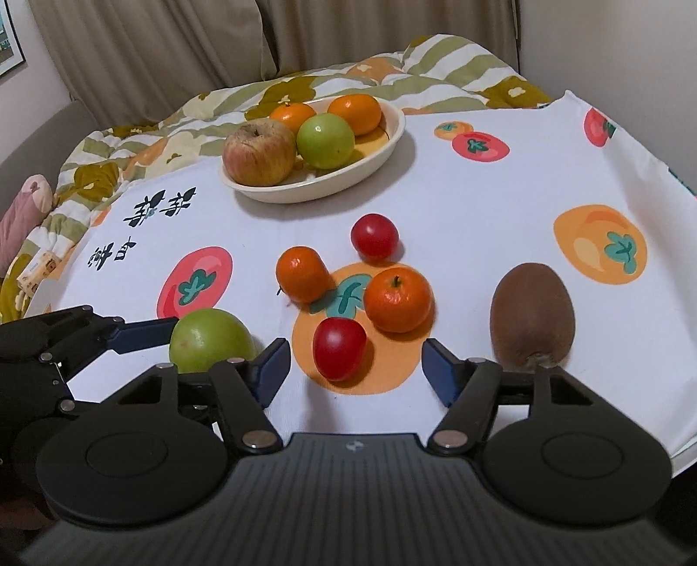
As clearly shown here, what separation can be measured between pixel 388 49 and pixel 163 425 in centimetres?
146.0

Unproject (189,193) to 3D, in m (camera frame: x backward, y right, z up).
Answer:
(-0.357, -0.200, 0.091)

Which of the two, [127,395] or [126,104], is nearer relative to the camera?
[127,395]

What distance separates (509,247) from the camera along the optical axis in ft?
0.70

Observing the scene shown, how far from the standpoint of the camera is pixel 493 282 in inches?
7.77

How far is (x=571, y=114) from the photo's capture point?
29.9cm

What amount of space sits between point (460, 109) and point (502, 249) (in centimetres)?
59.9

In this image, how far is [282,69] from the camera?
1.13 meters

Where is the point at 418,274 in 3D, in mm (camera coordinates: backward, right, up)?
(-183, 38, -4)

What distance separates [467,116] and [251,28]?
3.412 feet

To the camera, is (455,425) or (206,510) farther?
(455,425)

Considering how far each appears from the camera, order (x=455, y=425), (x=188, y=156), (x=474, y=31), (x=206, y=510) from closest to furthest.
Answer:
(x=206, y=510) → (x=455, y=425) → (x=188, y=156) → (x=474, y=31)

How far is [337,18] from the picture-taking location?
102.6cm

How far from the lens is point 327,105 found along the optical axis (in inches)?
14.62

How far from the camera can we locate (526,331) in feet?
0.46

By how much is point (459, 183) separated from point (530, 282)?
0.14 m

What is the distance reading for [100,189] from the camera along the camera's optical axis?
0.87m

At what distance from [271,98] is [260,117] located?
117mm

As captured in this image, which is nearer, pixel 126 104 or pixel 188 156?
pixel 188 156

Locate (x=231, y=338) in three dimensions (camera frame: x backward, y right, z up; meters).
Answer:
(-0.169, -0.067, -0.039)

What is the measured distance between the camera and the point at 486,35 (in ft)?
3.44

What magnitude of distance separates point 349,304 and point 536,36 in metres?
1.32

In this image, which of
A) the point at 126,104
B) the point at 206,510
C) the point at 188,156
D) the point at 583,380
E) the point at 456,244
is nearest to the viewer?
the point at 206,510
